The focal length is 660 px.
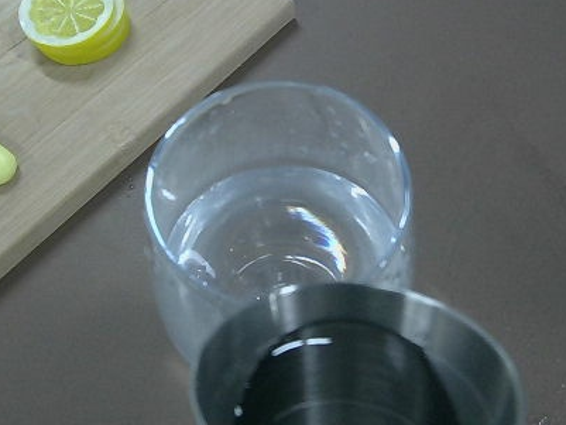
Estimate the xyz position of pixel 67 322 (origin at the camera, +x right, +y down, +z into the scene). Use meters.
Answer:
(-0.113, 0.057, 0.344)

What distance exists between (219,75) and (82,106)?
0.084m

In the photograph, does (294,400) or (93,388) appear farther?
(93,388)

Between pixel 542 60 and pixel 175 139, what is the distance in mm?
323

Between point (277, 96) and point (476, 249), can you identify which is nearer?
point (277, 96)

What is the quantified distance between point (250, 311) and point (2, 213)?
23.2cm

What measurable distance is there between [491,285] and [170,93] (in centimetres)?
21.2

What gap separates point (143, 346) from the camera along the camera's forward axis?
337 millimetres

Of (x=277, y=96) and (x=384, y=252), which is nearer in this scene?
(x=277, y=96)

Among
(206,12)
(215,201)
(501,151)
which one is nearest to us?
(215,201)

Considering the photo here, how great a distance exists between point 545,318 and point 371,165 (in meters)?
0.204

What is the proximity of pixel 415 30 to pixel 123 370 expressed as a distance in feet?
0.902

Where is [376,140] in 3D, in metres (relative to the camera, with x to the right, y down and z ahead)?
(0.024, -0.019, 0.168)

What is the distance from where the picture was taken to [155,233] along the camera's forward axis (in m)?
0.153

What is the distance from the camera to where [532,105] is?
1.299 ft

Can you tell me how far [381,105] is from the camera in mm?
399

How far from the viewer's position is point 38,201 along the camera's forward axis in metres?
0.359

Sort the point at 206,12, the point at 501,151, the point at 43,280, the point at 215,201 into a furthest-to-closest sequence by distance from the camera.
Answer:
the point at 206,12 > the point at 501,151 > the point at 43,280 > the point at 215,201

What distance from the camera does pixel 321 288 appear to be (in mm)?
182

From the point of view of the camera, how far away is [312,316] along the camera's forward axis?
0.185m

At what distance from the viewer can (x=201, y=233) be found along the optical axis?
19.5 cm

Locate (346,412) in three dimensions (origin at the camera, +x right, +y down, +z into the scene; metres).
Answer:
(0.018, 0.057, 0.190)

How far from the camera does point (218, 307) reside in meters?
0.164
